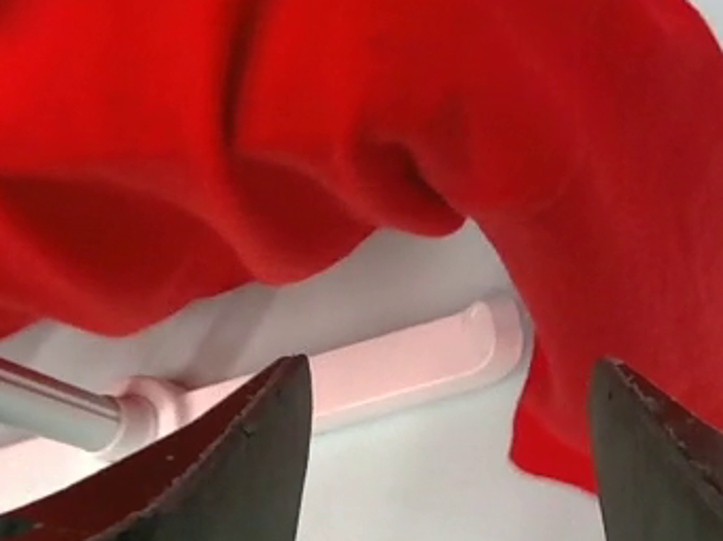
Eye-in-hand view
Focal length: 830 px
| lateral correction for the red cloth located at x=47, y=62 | left by 73 millimeters |
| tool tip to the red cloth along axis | 43 millimeters |
